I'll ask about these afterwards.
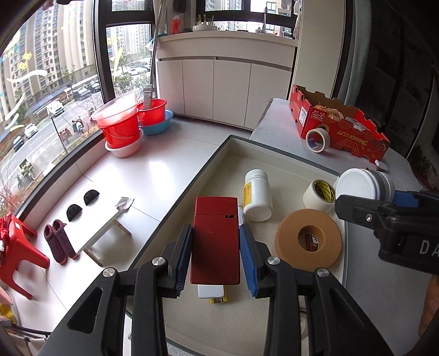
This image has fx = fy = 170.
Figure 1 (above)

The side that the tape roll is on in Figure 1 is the right.
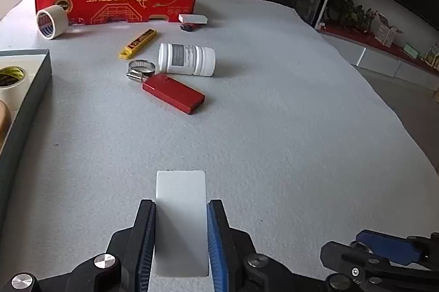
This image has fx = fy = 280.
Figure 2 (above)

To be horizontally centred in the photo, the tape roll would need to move right.
